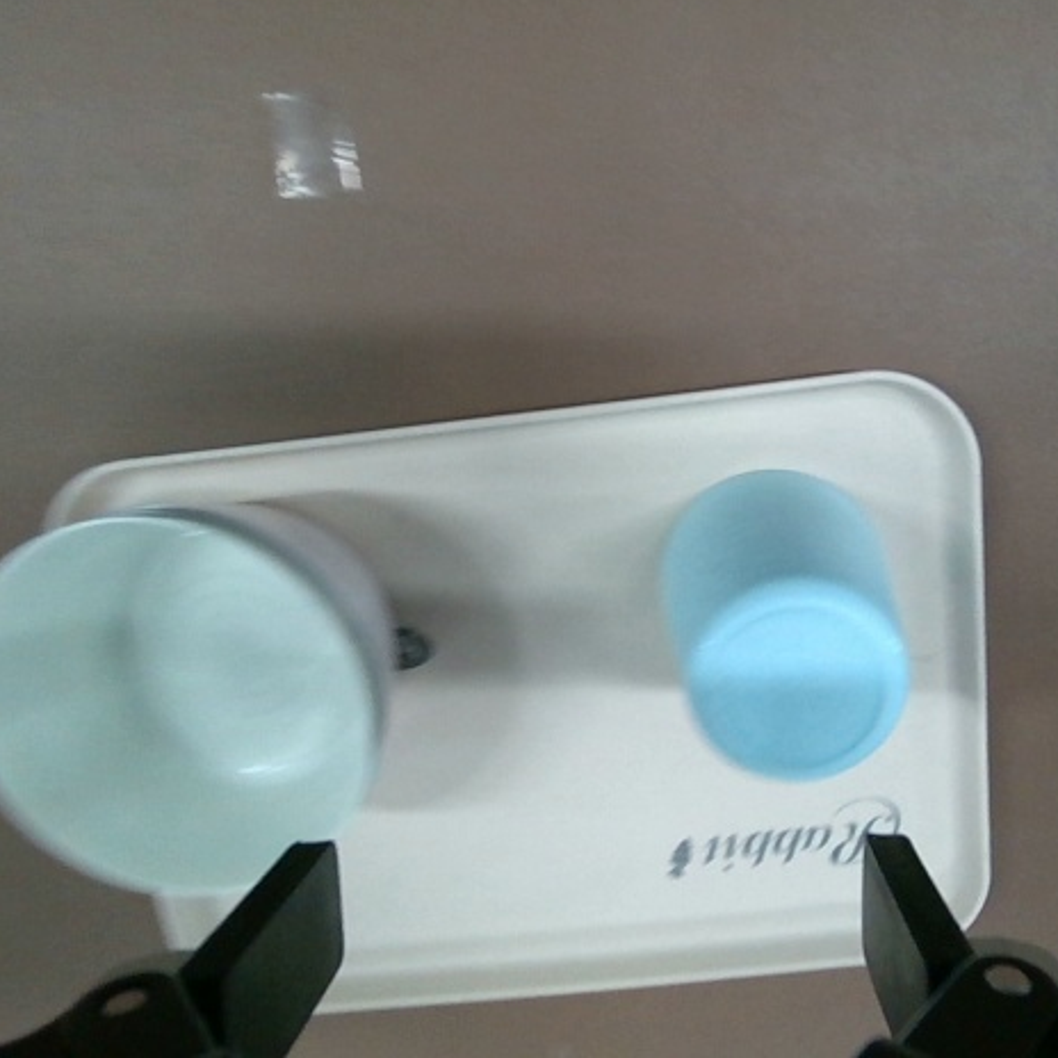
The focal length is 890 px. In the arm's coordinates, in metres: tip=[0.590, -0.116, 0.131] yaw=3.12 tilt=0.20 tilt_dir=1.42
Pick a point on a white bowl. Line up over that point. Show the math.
White bowl: at (153, 694)
Spot straight below the gripper: (641, 584)
Gap right in the picture ≈ -0.163 m
Gap up in the picture ≈ -0.030 m
Picture right, in the arm's axes = (cos(yaw), sin(yaw)) = (cos(3.12), sin(3.12)) = (-1.000, 0.022)
Picture up, in the arm's axes = (-sin(yaw), cos(yaw)) = (-0.022, -1.000)
Move = gap right × picture right + gap up × picture up = -0.163 × (-1.000, 0.022) + (-0.030) × (-0.022, -1.000) = (0.164, 0.026) m
Goal = tip + move = (0.590, -0.116) + (0.164, 0.026) = (0.754, -0.090) m
Distance to move = √(0.164² + 0.026²) = 0.166 m
Already lined up (within 0.02 m)? 0.166 ≥ 0.02, so no
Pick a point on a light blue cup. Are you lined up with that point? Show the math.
Light blue cup: at (785, 625)
Spot straight below the gripper: (641, 584)
Gap right in the picture ≈ 0.040 m
Gap up in the picture ≈ 0.019 m (measured in the arm's xy plane; from this camera angle, the point appears below the landing spot)
Picture right, in the arm's axes = (cos(yaw), sin(yaw)) = (cos(3.12), sin(3.12)) = (-1.000, 0.022)
Picture up, in the arm's axes = (-sin(yaw), cos(yaw)) = (-0.022, -1.000)
Move = gap right × picture right + gap up × picture up = 0.040 × (-1.000, 0.022) + 0.019 × (-0.022, -1.000) = (-0.040, -0.018) m
Goal = tip + move = (0.590, -0.116) + (-0.040, -0.018) = (0.550, -0.134) m
Distance to move = √((-0.040)² + (-0.018)²) = 0.044 m
Lined up (within 0.02 m)? 0.044 ≥ 0.02, so no
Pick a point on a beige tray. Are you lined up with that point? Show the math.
Beige tray: at (587, 475)
Spot straight below the gripper: (641, 584)
Gap right in the picture ≈ -0.017 m
Gap up in the picture ≈ 0.038 m
Picture right, in the arm's axes = (cos(yaw), sin(yaw)) = (cos(3.12), sin(3.12)) = (-1.000, 0.022)
Picture up, in the arm's axes = (-sin(yaw), cos(yaw)) = (-0.022, -1.000)
Move = gap right × picture right + gap up × picture up = -0.017 × (-1.000, 0.022) + 0.038 × (-0.022, -1.000) = (0.016, -0.038) m
Goal = tip + move = (0.590, -0.116) + (0.016, -0.038) = (0.606, -0.154) m
Distance to move = √(0.016² + (-0.038)²) = 0.041 m
Lined up (within 0.02 m)? 0.041 ≥ 0.02, so no
